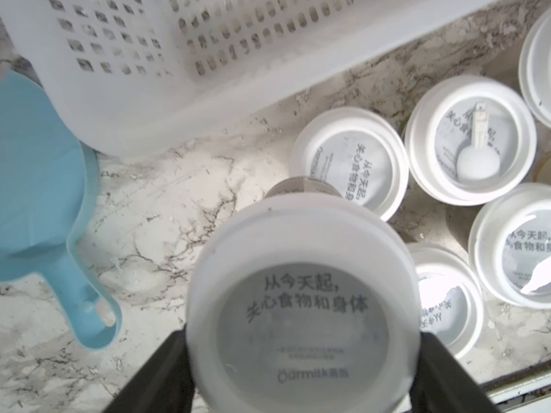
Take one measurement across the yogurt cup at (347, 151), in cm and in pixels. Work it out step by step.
True span: about 6.4 cm
Edges: (303, 130), (407, 180)
Span in the image = sqrt((407 - 303)^2 + (180 - 130)^2) = 115 px
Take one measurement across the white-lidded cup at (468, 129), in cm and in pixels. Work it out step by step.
True span: about 6.9 cm
Edges: (458, 76), (483, 203)
Span in the image = sqrt((483 - 458)^2 + (203 - 76)^2) = 129 px
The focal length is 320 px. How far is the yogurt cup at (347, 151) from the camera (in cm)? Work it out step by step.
Distance = focal length * true span / span in the image = 320 * 6.4 / 115 = 17.8 cm
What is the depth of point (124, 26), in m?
0.212
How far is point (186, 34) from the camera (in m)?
0.246
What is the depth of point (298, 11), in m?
0.244
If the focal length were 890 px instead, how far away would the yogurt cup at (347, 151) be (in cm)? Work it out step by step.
Distance = focal length * true span / span in the image = 890 * 6.4 / 115 = 49.5 cm
